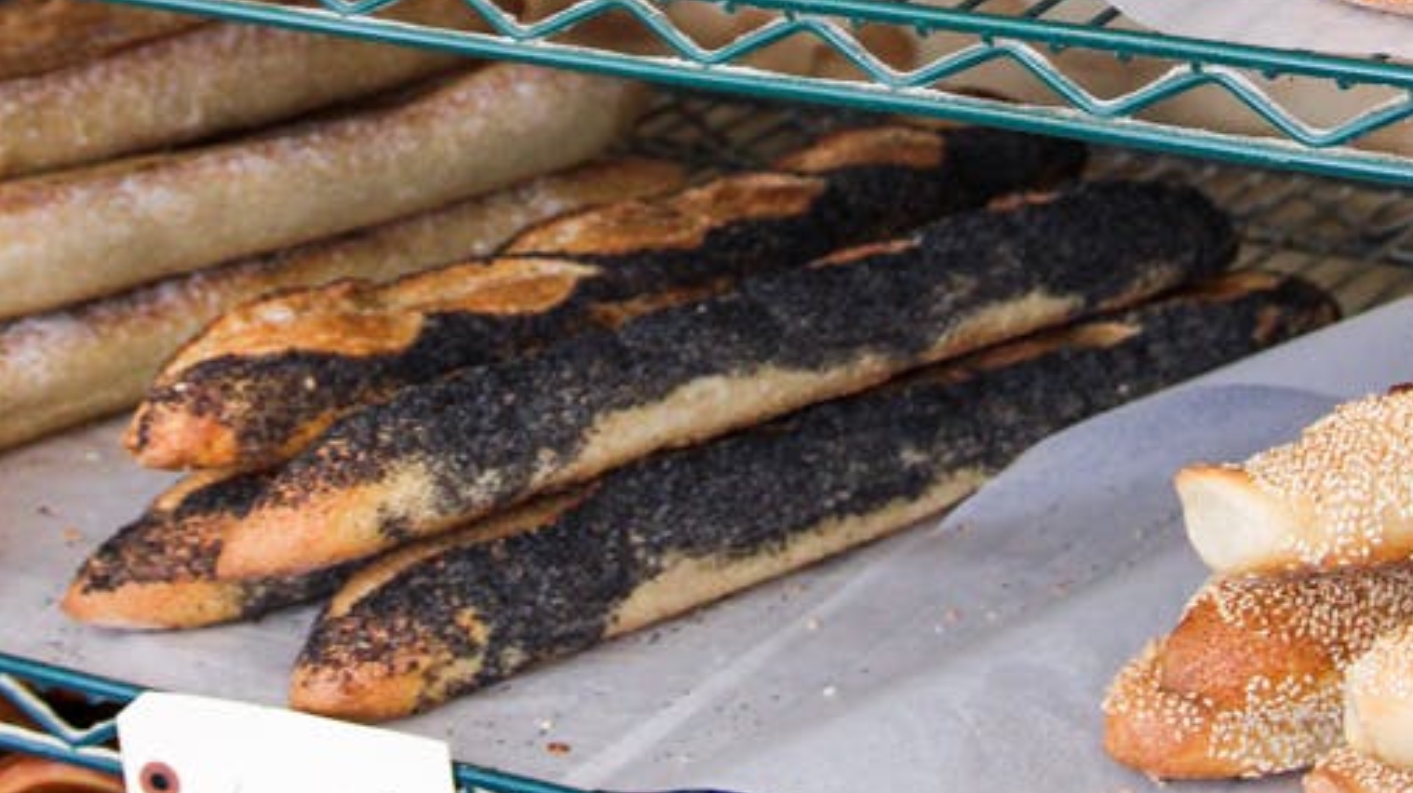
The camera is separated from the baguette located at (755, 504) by 1.5 meters.
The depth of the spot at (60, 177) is 1.7 meters.
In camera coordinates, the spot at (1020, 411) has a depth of 1.6 meters.
